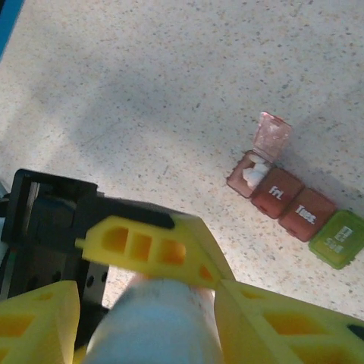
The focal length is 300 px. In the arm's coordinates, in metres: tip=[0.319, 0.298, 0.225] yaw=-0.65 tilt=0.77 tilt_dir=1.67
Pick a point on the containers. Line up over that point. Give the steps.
Containers: at (292, 208)
Going straight down, the gripper lands at: (146, 295)
Error right in the picture: about 0.019 m
Error up in the picture: about 0.025 m
Picture right, in the arm's axes = (cos(yaw), sin(yaw)) = (cos(-0.65), sin(-0.65)) = (0.796, -0.605)
Picture up, in the arm's axes = (-sin(yaw), cos(yaw)) = (0.605, 0.796)
Move = error right * picture right + error up * picture up = 0.019 * (0.796, -0.605) + 0.025 * (0.605, 0.796) = (0.030, 0.008) m
Goal = tip + move = (0.319, 0.298) + (0.030, 0.008) = (0.349, 0.306) m
Length of the move = sqrt(0.030^2 + 0.008^2) = 0.031 m
Already lined up (within 0.02 m)? 0.031 >= 0.02, so no
